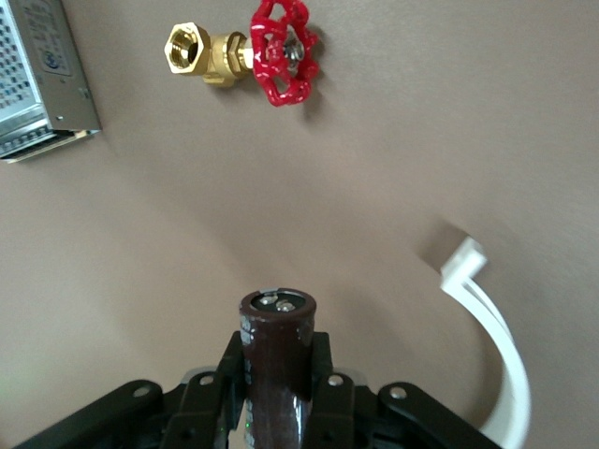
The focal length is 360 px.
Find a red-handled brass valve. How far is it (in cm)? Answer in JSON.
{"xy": [277, 51], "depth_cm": 16.1}
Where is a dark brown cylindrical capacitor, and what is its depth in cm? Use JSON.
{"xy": [277, 315], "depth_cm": 13.1}
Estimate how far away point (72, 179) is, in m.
0.276
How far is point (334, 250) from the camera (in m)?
0.222
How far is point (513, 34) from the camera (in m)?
0.169
